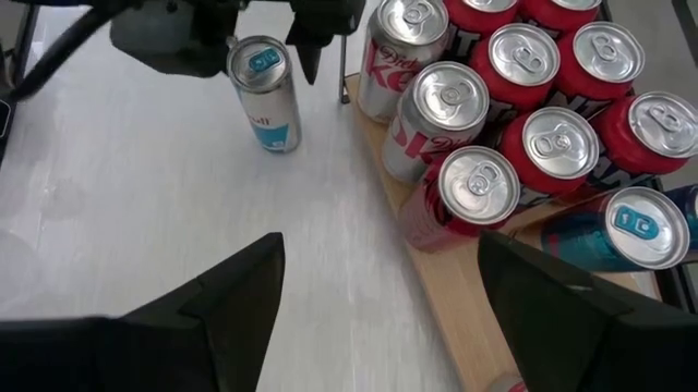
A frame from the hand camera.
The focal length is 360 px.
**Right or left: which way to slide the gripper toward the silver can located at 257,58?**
Left.

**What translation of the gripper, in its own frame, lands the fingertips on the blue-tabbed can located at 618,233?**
0.157 metres to the right, 0.042 metres down, 0.101 metres forward.

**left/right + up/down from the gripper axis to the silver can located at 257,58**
0.085 metres to the left, 0.060 metres up.

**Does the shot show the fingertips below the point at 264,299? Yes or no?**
No.

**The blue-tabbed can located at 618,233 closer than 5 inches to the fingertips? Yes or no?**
No.

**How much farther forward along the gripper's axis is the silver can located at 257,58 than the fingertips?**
Approx. 0.215 metres.

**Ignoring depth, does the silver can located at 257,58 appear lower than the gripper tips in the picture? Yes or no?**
No.

